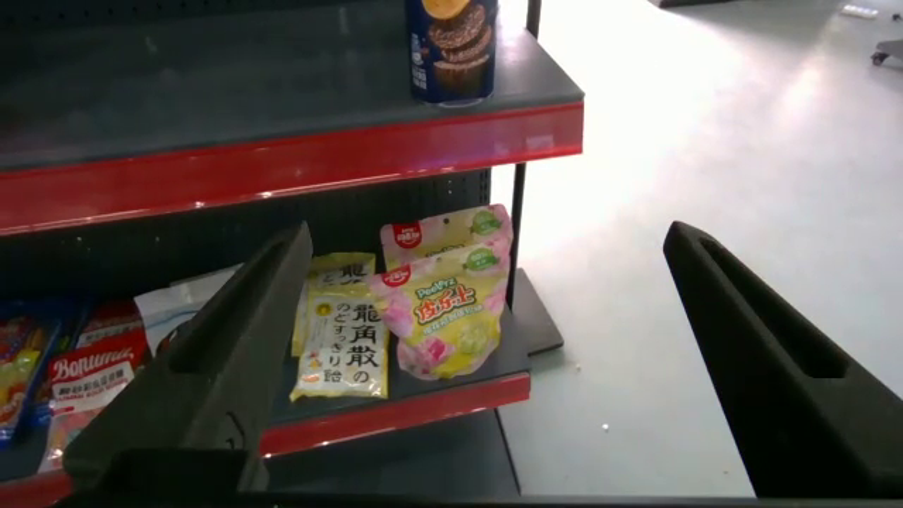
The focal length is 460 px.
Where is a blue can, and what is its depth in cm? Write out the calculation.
Location: (449, 23)
Endpoints: (411, 52), (494, 52)
Span in the image = 494 - 411 = 83 px
Real span ≈ 6.2 cm
Distance = focal length · real span / span in the image = 460 · 6.2 / 83 = 34.4 cm
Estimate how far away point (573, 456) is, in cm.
116.0
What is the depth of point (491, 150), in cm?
36.8
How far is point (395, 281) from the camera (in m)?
0.571
